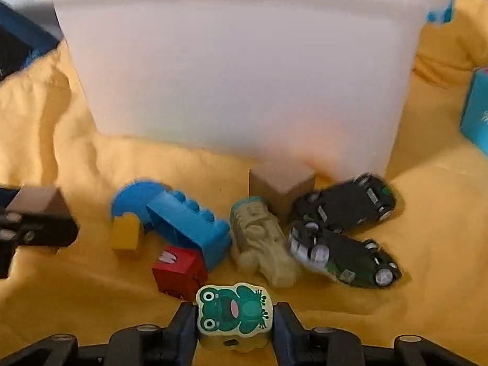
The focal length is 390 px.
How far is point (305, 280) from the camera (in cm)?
20.1
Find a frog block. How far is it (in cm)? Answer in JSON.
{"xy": [234, 313], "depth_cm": 12.6}
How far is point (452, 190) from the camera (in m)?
0.240
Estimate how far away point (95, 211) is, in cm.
24.8
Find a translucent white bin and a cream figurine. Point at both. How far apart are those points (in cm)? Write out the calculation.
Translucent white bin: pixel (239, 63), depth ≈ 21.5 cm
Cream figurine: pixel (263, 244), depth ≈ 20.3 cm
Offset across the image ≈ 10.4 cm
Depth offset = 21.5 - 20.3 = 1.2 cm
Distance = √(offset across the image² + depth offset²) = √(10.4² + 1.2²) = 10.5 cm
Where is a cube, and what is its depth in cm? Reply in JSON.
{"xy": [40, 201], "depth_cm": 19.5}
